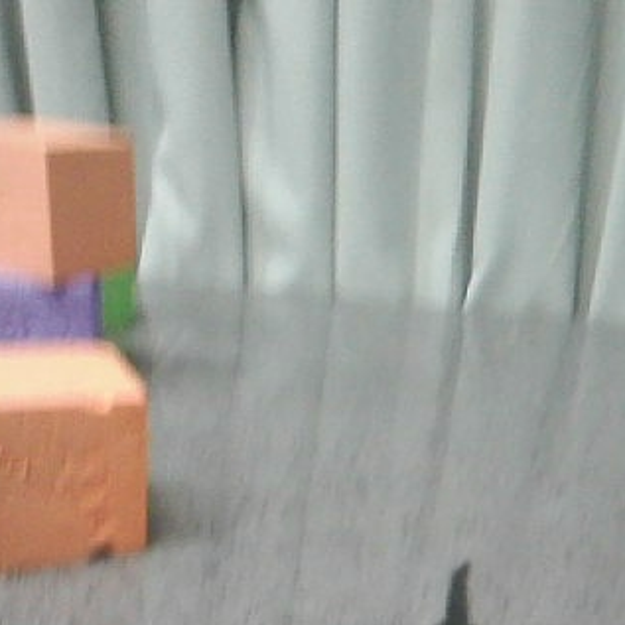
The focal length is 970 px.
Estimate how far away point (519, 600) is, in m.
0.350
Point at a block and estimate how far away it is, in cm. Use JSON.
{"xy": [40, 424], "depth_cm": 32.1}
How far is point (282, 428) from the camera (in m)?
0.487
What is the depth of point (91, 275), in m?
0.474
